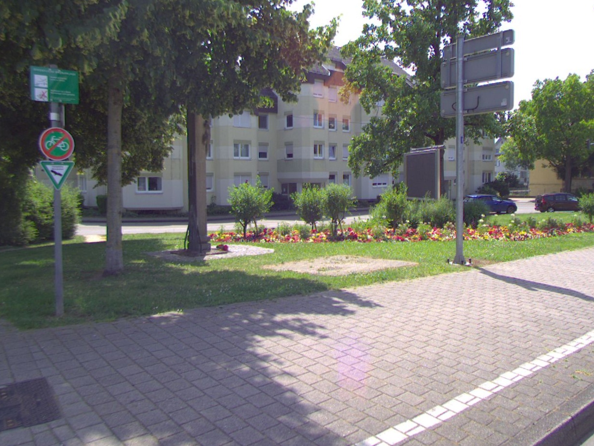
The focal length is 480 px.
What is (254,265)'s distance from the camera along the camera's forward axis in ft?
27.9

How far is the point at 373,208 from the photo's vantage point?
17.8m

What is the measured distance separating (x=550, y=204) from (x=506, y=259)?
3448cm

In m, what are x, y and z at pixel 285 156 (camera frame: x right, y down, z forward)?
(-1.11, -6.04, 44.96)

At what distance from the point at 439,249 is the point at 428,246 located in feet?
2.78

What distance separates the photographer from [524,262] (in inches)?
352

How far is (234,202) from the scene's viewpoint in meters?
14.9

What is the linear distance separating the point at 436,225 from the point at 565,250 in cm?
608

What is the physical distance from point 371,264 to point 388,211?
266 inches

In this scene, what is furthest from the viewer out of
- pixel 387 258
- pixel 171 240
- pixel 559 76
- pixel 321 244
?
pixel 559 76

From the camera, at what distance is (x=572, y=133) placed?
4763 centimetres

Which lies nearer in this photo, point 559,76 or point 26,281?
point 26,281

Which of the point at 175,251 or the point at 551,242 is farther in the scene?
the point at 551,242

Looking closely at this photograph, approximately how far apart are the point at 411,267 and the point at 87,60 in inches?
215

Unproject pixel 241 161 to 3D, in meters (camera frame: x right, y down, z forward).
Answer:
(-4.79, -5.18, 41.61)

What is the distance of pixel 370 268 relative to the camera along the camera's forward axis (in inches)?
307

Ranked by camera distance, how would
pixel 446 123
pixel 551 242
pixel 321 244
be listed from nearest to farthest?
pixel 321 244, pixel 551 242, pixel 446 123

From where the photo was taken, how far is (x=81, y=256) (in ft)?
32.4

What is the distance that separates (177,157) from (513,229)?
1174 inches

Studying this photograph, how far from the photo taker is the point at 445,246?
1163cm

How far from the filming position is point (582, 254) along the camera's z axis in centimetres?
1044

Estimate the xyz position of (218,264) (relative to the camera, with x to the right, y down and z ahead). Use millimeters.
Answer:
(-1396, 702, 8657)
